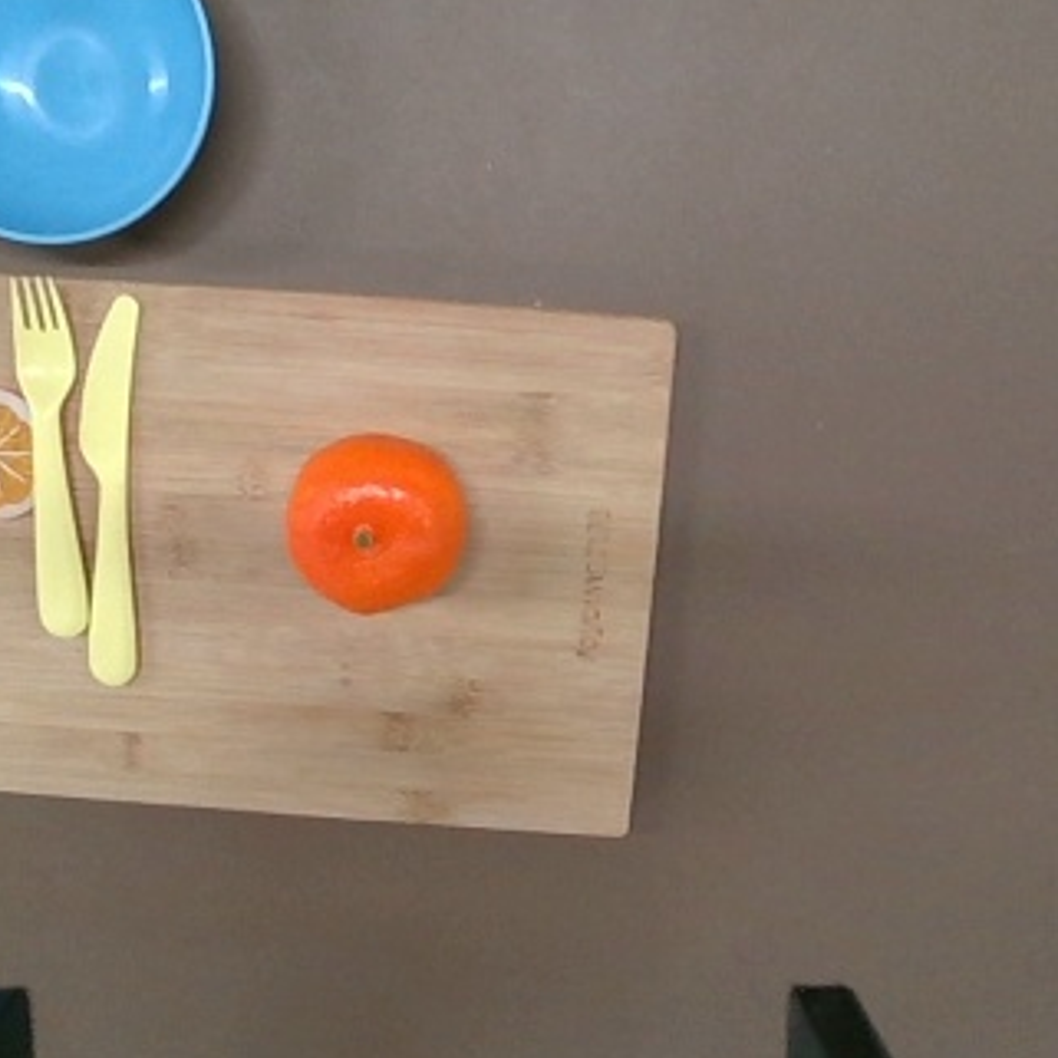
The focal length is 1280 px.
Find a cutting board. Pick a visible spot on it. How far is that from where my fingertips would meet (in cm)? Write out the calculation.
Where the fingertips would meet: at (414, 1014), depth ≈ 16.4 cm
Cutting board: at (472, 706), depth ≈ 58.0 cm
Ahead = object depth − fingertip depth = 58.0 − 16.4 = 41.6 cm
Right of the fingertips ≈ 0.0 cm
Down from the fingertips ≈ 1.7 cm
Straight-line distance = √(ahead² + right² + down²) = √(41.6² + 0.0² + 1.7²) = 41.6 cm
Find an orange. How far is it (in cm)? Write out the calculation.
Location: (377, 515)
Edges: (288, 522), (466, 522)
Span in the image = 466 − 288 = 178 px
Real span ≈ 7.2 cm
Depth = focal length × real span / span in the image = 1280 × 7.2 / 178 = 51.8 cm
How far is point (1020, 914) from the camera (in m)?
0.613
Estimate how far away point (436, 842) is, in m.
0.605
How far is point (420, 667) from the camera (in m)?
0.576
